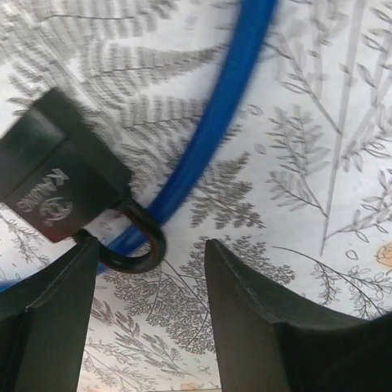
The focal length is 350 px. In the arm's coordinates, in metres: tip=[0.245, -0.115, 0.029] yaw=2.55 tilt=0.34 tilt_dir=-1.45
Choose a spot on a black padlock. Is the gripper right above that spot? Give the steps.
Black padlock: at (50, 167)
Going straight down, the gripper lands at: (157, 228)
Gap right in the picture ≈ -0.038 m
Gap up in the picture ≈ 0.035 m
Picture right, in the arm's axes = (cos(yaw), sin(yaw)) = (cos(2.55), sin(2.55)) = (-0.830, 0.558)
Picture up, in the arm's axes = (-sin(yaw), cos(yaw)) = (-0.558, -0.830)
Move = gap right × picture right + gap up × picture up = -0.038 × (-0.830, 0.558) + 0.035 × (-0.558, -0.830) = (0.012, -0.050) m
Target = tip + move = (0.245, -0.115) + (0.012, -0.050) = (0.257, -0.165) m
Distance to move = √(0.012² + (-0.050)²) = 0.051 m
Lined up (within 0.02 m)? 0.051 ≥ 0.02, so no
